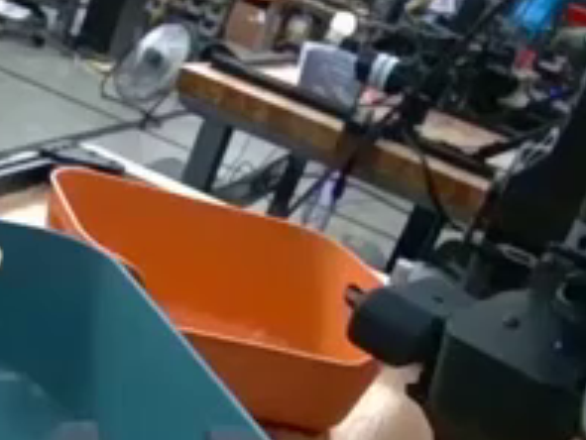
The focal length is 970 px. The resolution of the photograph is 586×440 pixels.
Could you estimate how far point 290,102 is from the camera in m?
1.79

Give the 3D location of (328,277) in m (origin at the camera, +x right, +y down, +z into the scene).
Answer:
(0.021, 0.039, 0.650)

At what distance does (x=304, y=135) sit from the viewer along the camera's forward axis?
174.5 centimetres

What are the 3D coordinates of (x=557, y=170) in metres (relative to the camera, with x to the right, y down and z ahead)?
(0.168, -0.030, 0.688)

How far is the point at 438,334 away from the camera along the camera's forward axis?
0.42 m

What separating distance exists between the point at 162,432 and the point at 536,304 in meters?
0.15

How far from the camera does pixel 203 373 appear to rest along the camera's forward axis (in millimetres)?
371

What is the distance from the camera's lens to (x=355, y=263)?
0.64 m

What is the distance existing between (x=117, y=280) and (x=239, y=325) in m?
0.22

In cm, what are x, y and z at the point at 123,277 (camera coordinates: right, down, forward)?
(-7.8, 2.6, 43.8)

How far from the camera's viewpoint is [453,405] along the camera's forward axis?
1.193ft

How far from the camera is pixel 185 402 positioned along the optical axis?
374 mm

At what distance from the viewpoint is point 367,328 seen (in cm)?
43.9

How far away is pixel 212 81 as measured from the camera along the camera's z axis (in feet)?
5.81
